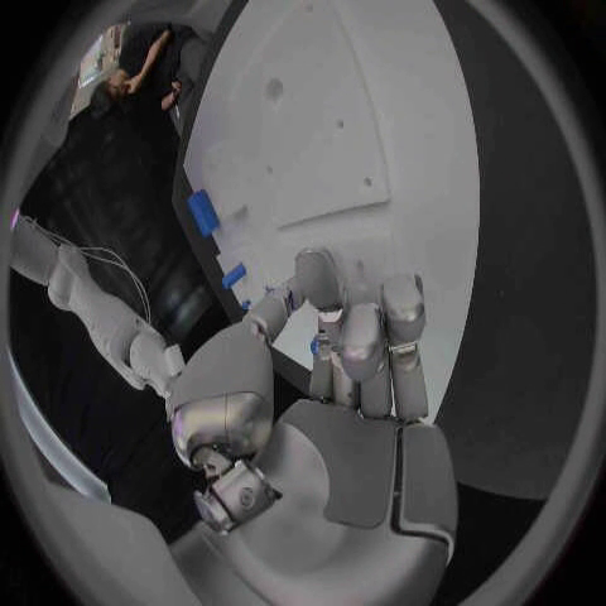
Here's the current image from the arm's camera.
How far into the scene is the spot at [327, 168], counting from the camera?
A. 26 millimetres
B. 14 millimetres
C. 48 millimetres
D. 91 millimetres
D.
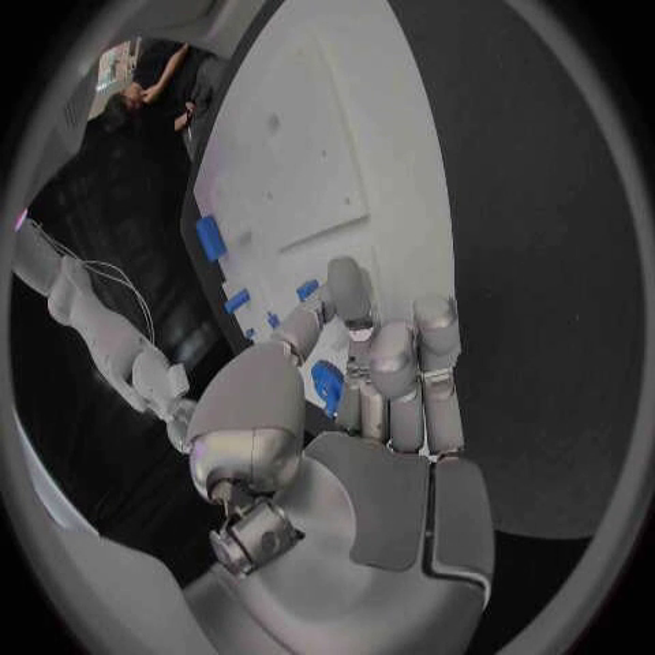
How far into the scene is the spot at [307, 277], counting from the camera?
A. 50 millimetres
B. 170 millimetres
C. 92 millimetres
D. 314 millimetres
B.
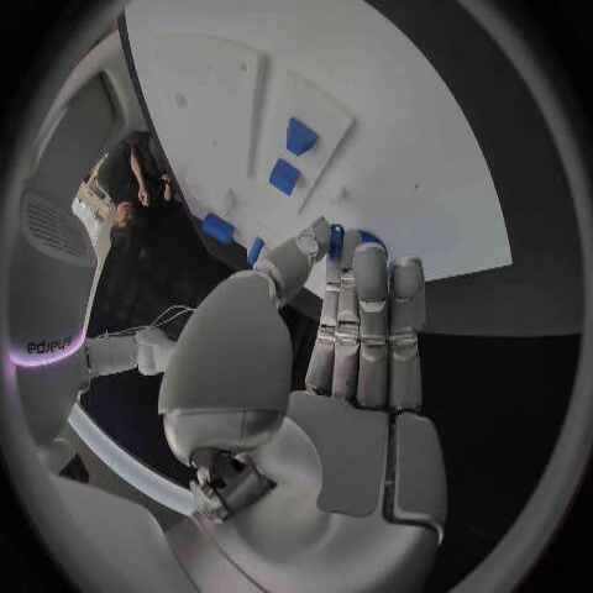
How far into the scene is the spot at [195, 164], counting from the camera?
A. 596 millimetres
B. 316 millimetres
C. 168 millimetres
C.
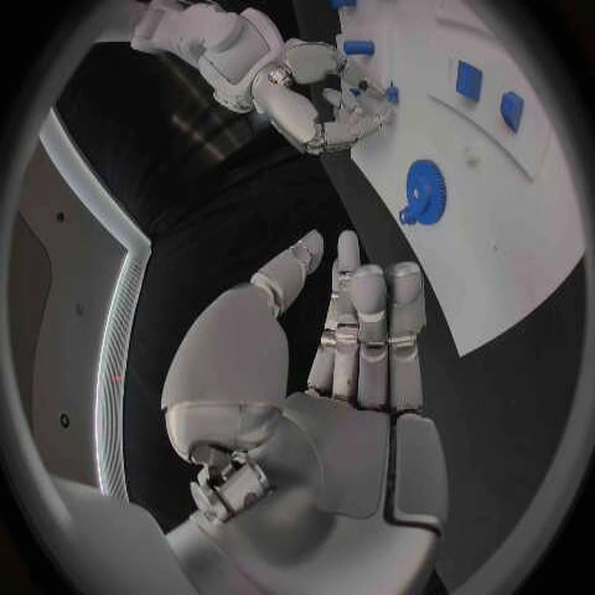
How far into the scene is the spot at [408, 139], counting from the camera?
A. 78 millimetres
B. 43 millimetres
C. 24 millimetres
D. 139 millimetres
D.
